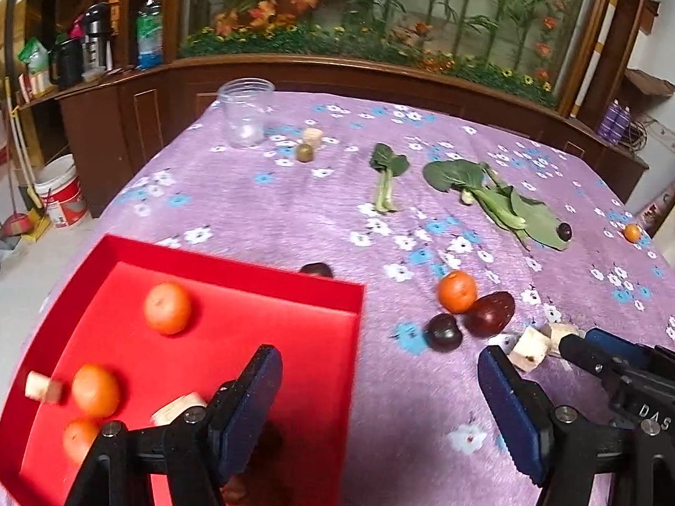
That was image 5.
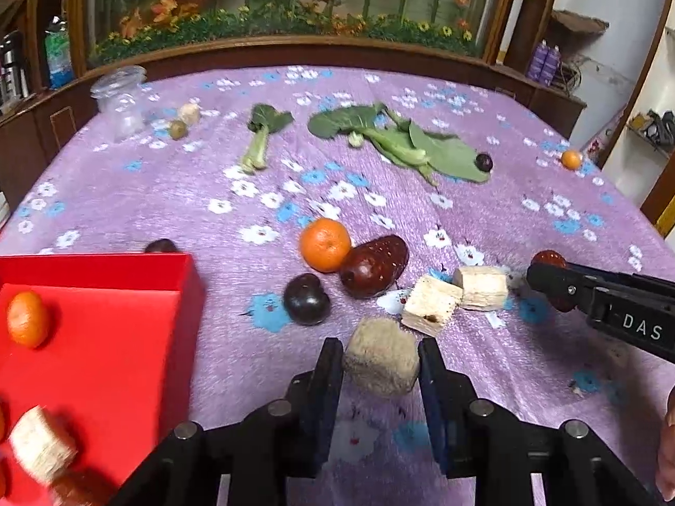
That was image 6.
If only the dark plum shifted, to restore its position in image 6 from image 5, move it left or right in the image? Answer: left
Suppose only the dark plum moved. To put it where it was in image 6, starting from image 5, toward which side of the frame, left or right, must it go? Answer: left
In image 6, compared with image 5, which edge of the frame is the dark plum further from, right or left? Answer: right
